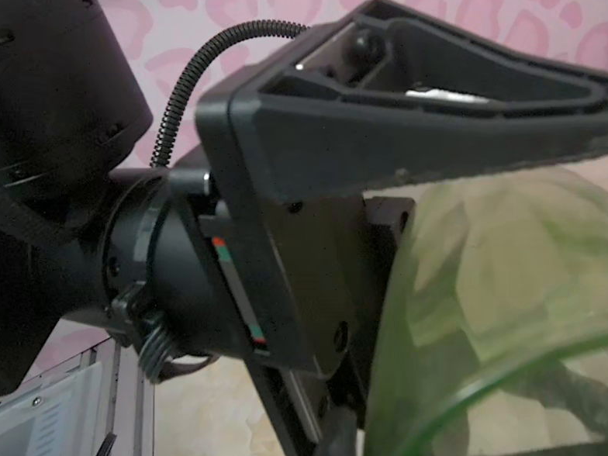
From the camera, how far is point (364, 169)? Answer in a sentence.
Its depth is about 98 millimetres.
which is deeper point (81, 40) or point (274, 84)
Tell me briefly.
Farther: point (81, 40)
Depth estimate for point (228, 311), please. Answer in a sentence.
I'd say 135 millimetres.
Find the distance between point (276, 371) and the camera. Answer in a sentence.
Its depth is about 149 millimetres.
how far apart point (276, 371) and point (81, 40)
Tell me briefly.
Just about 106 millimetres.
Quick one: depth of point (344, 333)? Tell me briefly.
142 millimetres from the camera.
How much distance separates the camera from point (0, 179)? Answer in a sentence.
It's about 149 millimetres away.
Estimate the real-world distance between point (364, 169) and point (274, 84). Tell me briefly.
Just about 23 millimetres.
